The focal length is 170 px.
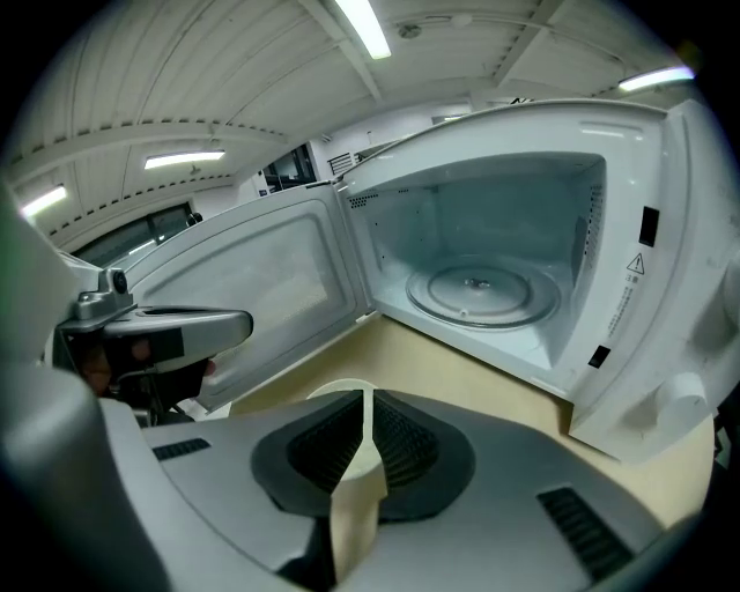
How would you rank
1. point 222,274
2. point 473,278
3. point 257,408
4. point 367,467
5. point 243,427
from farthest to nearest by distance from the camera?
point 473,278 > point 257,408 > point 222,274 > point 367,467 > point 243,427

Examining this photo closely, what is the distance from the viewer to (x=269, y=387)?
0.253 m

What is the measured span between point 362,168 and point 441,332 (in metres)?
0.233

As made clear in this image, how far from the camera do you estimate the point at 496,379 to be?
0.571 feet

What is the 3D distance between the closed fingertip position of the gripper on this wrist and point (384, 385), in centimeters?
12.8

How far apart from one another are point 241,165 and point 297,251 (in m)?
4.705

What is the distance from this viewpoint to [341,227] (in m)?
0.256

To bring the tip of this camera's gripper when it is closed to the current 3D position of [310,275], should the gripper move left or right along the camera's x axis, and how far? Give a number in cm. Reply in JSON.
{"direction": "left", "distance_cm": 7.8}

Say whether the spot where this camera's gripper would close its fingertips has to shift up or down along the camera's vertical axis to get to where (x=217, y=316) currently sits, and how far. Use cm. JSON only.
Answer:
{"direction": "up", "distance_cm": 4.6}

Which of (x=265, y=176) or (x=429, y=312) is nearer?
(x=429, y=312)

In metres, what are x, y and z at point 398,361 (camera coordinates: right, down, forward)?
(0.048, 0.082, 0.247)

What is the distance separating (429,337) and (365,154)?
2958 mm

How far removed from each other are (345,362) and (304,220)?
22.3cm

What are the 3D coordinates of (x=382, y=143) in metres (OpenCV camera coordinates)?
(0.228, -2.208, 1.894)

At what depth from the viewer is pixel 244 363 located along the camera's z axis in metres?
0.231

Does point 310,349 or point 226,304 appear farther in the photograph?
point 310,349

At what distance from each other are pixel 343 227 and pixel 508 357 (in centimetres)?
27.7

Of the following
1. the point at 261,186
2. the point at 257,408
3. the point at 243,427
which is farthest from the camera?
the point at 261,186

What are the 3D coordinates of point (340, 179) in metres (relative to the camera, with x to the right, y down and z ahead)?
(-0.036, -0.183, 0.223)

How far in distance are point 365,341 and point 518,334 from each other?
22.5 cm

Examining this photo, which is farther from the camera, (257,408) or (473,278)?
(473,278)

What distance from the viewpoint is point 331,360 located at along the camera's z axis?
0.924ft

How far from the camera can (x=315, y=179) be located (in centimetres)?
488.3

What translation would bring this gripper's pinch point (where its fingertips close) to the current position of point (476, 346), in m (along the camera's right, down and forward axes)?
(0.139, -0.005, 0.078)

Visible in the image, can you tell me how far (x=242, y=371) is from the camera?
0.230 meters

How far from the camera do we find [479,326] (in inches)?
7.66

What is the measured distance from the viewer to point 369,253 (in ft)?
0.968
